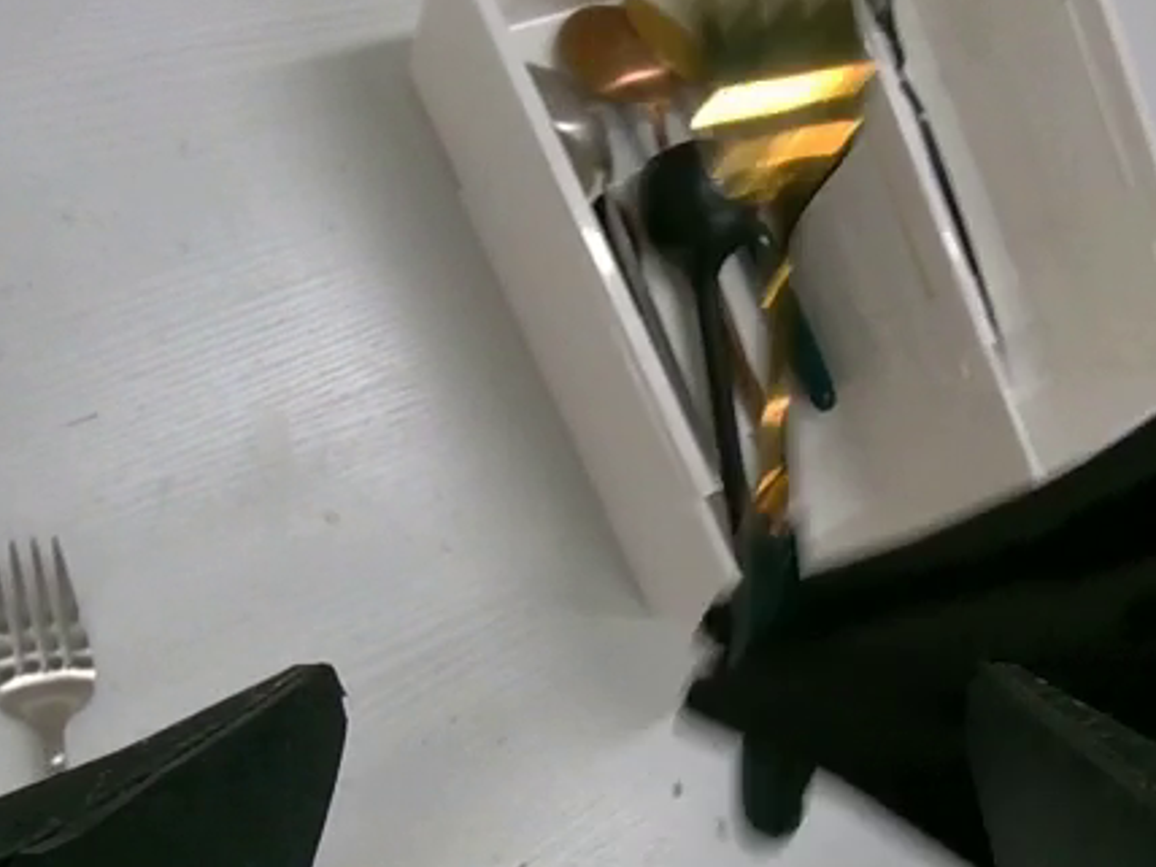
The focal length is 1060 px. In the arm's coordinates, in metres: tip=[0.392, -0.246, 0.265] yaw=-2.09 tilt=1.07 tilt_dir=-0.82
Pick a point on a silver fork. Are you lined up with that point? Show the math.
Silver fork: pixel (41, 649)
Going straight down, the gripper lands at: (332, 685)
Offset right in the image ≈ -0.088 m
Offset up in the image ≈ 0.011 m
Image right, in the arm's axes = (cos(yaw), sin(yaw)) = (cos(-2.09), sin(-2.09)) = (-0.496, -0.868)
Image up, in the arm's axes = (-sin(yaw), cos(yaw)) = (0.868, -0.496)
Move = offset right × image right + offset up × image up = -0.088 × (-0.496, -0.868) + 0.011 × (0.868, -0.496) = (0.053, 0.071) m
New position = tip + move = (0.392, -0.246) + (0.053, 0.071) = (0.445, -0.175) m
Distance to move = √(0.053² + 0.071²) = 0.089 m
Lined up (within 0.02 m)? 0.089 ≥ 0.02, so no
